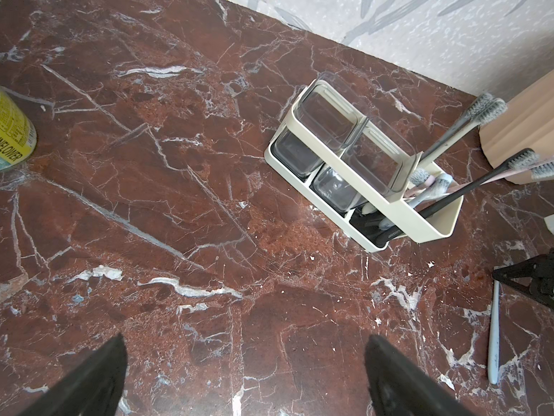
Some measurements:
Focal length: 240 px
Q1. Does aligning the hand with the cream toothbrush holder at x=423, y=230 involve moving right?
A1. yes

Q2. Robot, how far forward along the gripper's pointing direction is the cream toothbrush holder from your fingertips, in mm?
A2. approx. 176 millimetres

